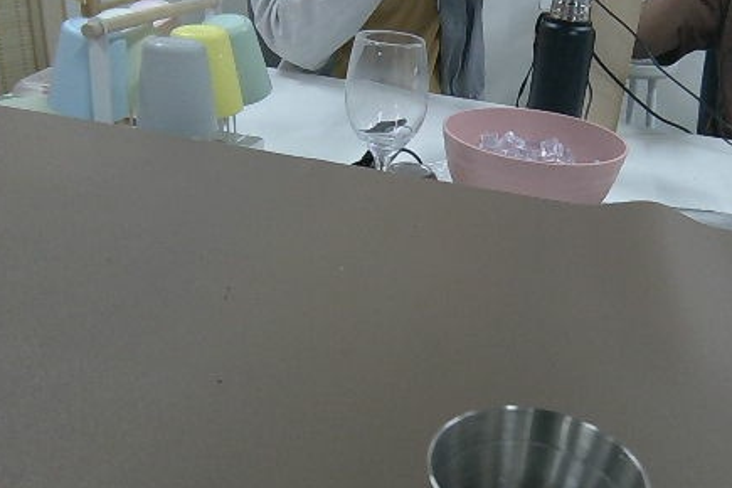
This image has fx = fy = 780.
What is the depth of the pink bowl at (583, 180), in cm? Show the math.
Physical size ≈ 17.5 cm
Opposite edges: (445, 138), (619, 167)
Size in pixels = √((619 - 445)² + (167 - 138)²) = 176 px
Depth = focal length · physical size / size in pixels = 780 · 17.5 / 176 = 77.6 cm
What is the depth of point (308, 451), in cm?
33.5
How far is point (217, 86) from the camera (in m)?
0.79
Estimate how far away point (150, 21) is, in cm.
79.3
